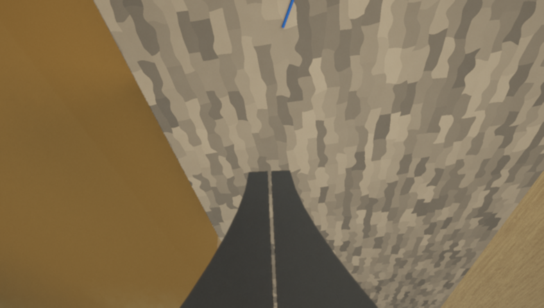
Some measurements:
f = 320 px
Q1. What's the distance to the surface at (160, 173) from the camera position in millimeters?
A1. 1166 mm

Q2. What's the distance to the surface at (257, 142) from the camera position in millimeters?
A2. 468 mm

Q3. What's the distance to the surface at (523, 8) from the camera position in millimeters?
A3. 343 mm

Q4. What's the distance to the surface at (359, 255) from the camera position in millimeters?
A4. 757 mm

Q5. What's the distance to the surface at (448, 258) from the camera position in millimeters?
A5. 799 mm

